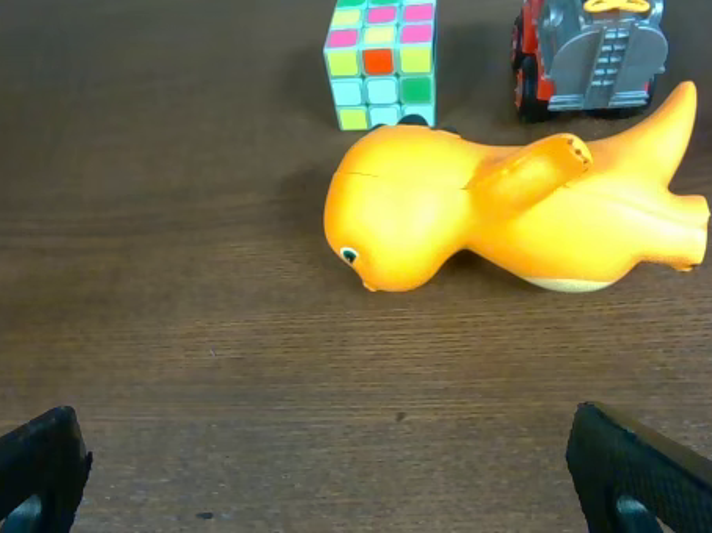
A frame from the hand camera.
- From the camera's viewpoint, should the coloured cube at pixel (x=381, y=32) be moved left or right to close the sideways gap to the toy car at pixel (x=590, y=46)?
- right
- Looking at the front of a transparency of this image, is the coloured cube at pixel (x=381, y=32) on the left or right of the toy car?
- left
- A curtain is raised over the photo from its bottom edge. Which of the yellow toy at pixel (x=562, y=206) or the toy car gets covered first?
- the yellow toy
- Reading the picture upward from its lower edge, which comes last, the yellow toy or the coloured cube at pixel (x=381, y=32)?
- the coloured cube
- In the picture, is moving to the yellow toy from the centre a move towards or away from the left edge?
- away from
